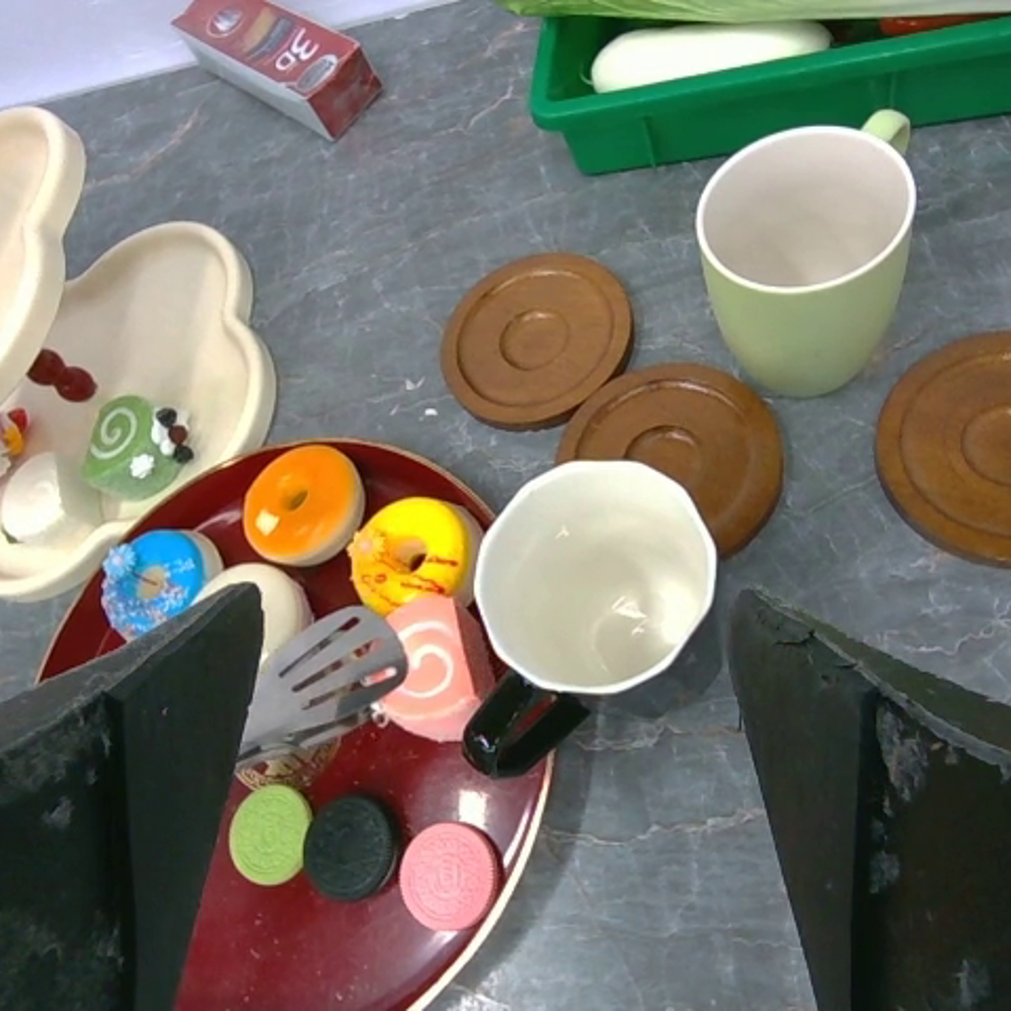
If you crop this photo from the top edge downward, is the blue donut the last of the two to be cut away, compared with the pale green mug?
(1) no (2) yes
2
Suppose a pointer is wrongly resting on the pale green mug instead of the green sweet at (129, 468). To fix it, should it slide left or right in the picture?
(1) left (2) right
1
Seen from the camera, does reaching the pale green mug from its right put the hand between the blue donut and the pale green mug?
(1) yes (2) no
2
